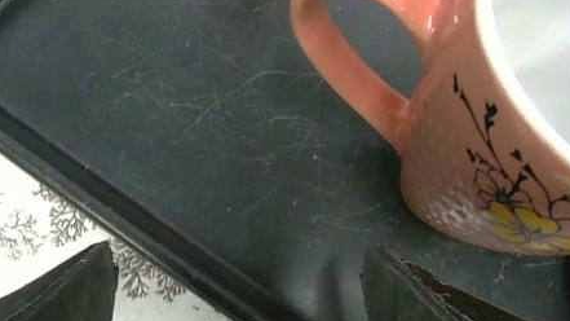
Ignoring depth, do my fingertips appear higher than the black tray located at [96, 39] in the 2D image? No.
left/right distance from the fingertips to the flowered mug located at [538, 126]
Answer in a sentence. Measured left/right from the fingertips, the flowered mug located at [538, 126] sits 5.4 cm right.
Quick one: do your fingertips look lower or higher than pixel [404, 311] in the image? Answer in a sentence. In the image, the fingertips appear higher than pixel [404, 311].
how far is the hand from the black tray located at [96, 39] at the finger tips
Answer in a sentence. The black tray located at [96, 39] sits 11.6 cm from the gripper's fingertips.
